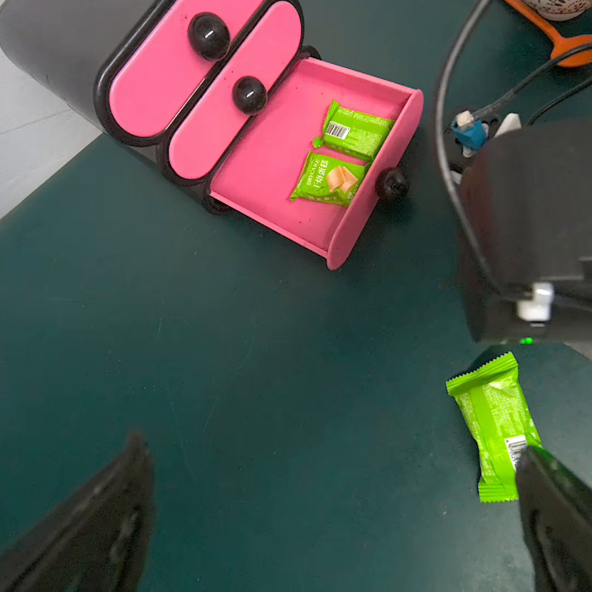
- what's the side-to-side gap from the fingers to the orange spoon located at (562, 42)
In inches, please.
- Estimate: 8.2 inches right.
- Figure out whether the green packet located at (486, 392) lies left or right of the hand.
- From what I can see, right.
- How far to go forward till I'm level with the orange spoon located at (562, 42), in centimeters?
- Looks like 32.6 centimeters.
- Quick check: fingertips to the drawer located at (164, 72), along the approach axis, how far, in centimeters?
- That'd be 23.5 centimeters.
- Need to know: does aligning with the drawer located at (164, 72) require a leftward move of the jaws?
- yes
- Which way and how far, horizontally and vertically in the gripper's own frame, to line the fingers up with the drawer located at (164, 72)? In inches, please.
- Shift 5.0 inches left and 3.2 inches up.
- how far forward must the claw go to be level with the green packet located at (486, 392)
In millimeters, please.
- Around 127 millimeters to go.
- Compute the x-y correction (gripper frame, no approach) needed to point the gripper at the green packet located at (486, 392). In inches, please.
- Move 4.1 inches right and 4.1 inches down.
